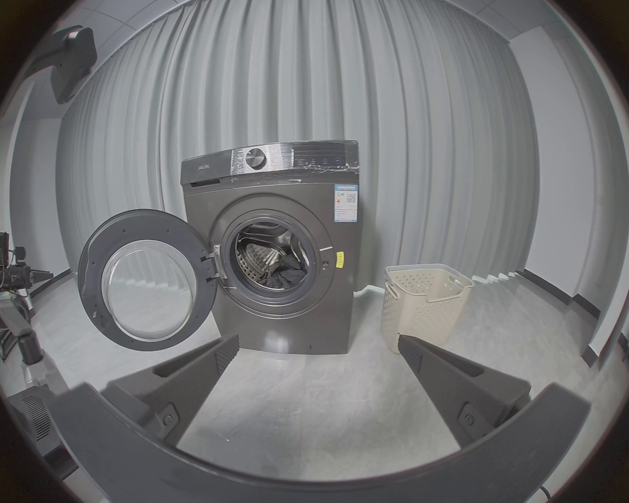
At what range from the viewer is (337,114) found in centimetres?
83.0

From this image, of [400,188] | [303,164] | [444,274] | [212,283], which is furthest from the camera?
[400,188]

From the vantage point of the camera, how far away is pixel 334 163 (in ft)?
1.444

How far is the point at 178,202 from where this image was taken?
1.012 m

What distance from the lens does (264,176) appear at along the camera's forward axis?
0.459 m

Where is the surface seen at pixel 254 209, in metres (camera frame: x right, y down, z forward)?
(-0.188, -0.129, 0.506)

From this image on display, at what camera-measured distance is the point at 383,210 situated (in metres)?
1.047

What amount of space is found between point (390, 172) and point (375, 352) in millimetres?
1016

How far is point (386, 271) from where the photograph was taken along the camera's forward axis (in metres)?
0.737

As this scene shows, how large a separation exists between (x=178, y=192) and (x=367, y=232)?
1359 millimetres

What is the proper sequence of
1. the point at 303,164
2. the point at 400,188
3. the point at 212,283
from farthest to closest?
the point at 400,188 > the point at 212,283 > the point at 303,164

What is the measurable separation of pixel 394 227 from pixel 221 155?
103.3cm

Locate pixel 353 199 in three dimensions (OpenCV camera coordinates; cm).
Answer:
(11.4, -14.9, 47.9)

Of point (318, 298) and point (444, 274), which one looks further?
point (444, 274)

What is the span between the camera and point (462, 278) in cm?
64.4

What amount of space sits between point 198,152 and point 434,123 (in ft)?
5.125

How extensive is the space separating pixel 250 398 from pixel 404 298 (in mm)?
702

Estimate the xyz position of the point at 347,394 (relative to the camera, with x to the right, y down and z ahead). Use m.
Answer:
(0.125, 0.541, 0.517)

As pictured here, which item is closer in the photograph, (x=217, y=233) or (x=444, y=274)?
(x=217, y=233)

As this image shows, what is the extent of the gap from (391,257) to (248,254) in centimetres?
92.4

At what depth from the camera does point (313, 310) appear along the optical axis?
24.01 inches

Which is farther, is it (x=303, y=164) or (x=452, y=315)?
(x=452, y=315)

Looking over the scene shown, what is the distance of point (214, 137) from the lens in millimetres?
880
